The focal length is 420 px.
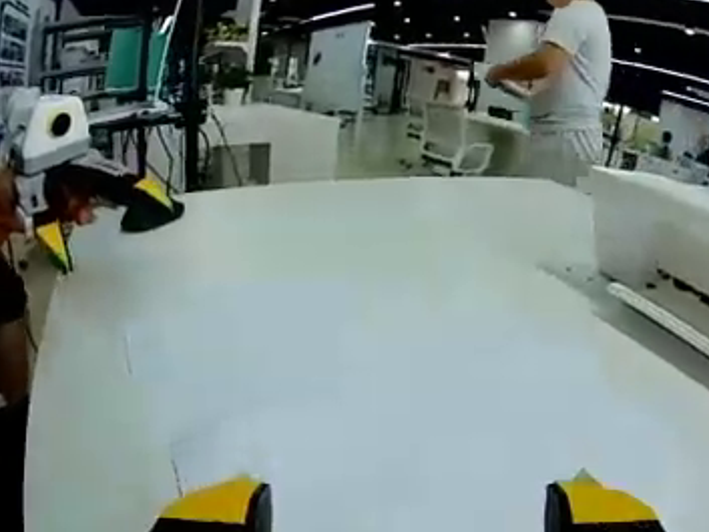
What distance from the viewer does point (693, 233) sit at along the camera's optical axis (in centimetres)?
35.1

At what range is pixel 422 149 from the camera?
145.44 inches

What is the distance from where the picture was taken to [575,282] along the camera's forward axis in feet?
1.577

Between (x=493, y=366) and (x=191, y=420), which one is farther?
(x=493, y=366)

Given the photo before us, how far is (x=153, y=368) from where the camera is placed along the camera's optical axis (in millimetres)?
284

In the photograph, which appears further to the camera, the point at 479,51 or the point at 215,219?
the point at 479,51

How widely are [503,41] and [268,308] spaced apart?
5.784 m

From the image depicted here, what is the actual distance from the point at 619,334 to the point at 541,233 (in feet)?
1.009

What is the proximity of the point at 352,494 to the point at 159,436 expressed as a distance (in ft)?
0.406

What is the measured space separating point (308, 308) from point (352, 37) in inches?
105.04

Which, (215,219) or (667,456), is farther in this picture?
(215,219)

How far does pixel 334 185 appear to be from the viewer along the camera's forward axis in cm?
79.1

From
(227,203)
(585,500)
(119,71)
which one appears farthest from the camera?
(119,71)

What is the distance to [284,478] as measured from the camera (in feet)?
0.687

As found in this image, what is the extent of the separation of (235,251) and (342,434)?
29.9 centimetres

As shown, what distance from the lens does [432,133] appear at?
3.600 metres

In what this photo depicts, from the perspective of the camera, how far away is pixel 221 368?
0.293 meters

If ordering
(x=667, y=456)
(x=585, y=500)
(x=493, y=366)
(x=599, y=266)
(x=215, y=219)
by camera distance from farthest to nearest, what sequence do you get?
(x=215, y=219), (x=599, y=266), (x=493, y=366), (x=667, y=456), (x=585, y=500)

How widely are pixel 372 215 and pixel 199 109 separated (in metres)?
0.598

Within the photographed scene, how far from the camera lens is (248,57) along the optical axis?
317.8cm

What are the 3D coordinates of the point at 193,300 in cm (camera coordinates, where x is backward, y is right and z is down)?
(-37.7, -15.2, 3.0)

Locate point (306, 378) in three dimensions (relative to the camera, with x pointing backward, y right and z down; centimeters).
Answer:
(-29.0, -3.5, 7.9)

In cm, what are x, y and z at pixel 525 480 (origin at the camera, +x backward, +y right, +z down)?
(-21.0, 9.8, 12.6)
